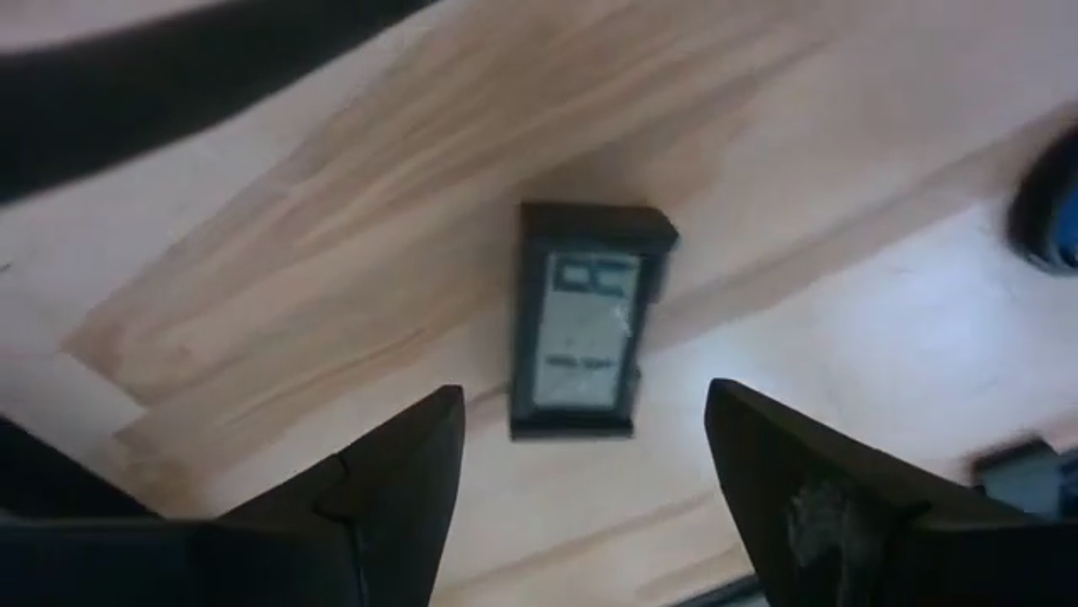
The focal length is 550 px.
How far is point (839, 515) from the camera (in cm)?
6.7
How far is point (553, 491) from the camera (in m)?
0.192
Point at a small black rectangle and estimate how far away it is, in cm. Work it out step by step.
Pixel: (580, 321)
Endpoints: (514, 319), (641, 328)
Span in pixels = √((641 − 514)² + (328 − 319)²) = 127 px
True span ≈ 3.1 cm
Depth = focal length × true span ÷ span in pixels = 550 × 3.1 ÷ 127 = 13.4 cm
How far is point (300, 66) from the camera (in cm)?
11.0
